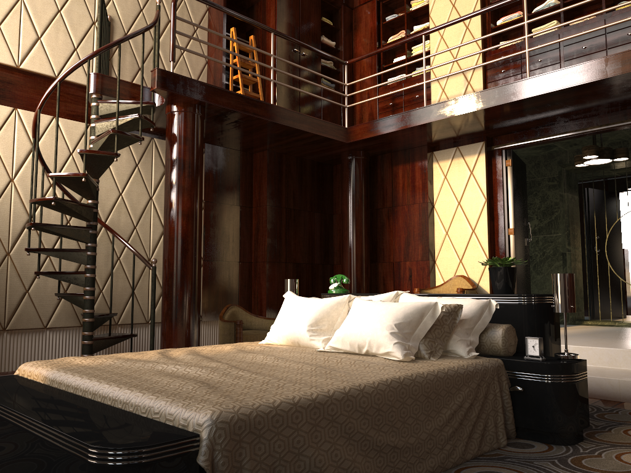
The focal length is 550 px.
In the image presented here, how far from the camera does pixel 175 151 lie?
4.41m

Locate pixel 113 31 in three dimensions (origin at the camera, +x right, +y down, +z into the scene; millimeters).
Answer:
(-1861, -1884, 5025)

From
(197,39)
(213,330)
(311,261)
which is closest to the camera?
(197,39)

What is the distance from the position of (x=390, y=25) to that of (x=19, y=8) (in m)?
4.04

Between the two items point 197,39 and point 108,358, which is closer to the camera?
point 108,358

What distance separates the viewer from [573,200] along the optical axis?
662 cm

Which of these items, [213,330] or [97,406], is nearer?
[97,406]

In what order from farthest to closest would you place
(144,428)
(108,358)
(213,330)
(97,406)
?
1. (213,330)
2. (108,358)
3. (97,406)
4. (144,428)

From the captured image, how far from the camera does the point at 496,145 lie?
542 cm

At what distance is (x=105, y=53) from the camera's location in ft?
15.6

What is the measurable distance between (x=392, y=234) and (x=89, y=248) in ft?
10.4

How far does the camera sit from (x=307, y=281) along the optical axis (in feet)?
20.5

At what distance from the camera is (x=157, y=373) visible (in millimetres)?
2006

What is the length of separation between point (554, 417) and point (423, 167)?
12.2ft

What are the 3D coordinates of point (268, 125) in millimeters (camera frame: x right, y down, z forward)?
(-438, -1029, 5081)

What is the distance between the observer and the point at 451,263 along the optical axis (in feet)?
18.2

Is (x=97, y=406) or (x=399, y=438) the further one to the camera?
(x=399, y=438)

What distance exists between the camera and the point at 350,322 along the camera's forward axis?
8.46 feet

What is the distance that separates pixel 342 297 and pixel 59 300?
2830 mm

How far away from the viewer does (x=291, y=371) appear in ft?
6.74

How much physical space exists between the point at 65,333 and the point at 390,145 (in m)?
3.59

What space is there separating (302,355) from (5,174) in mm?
3181

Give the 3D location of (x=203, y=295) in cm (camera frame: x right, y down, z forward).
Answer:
(-113, 59, 552)
